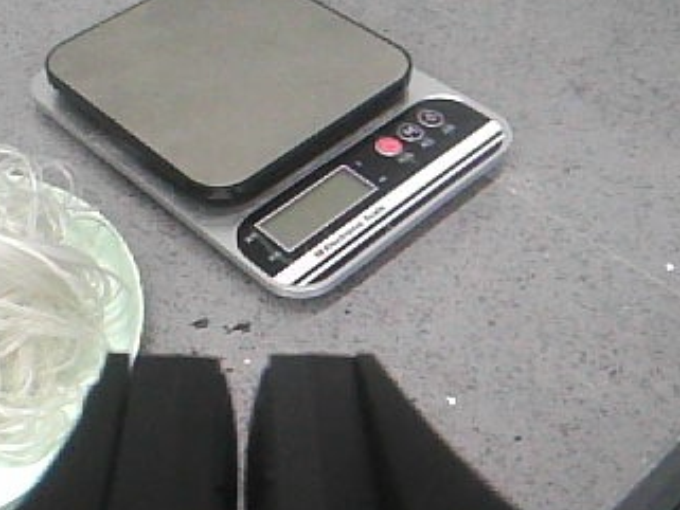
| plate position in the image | (106, 278) |
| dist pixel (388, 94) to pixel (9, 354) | 21.4 cm |
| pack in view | False |
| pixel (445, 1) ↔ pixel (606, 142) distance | 14.1 cm |
